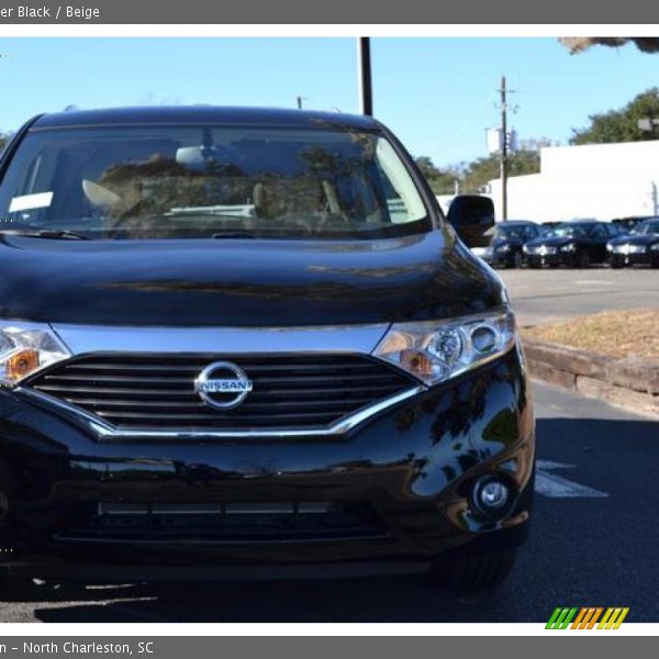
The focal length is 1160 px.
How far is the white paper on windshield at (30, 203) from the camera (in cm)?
472.3
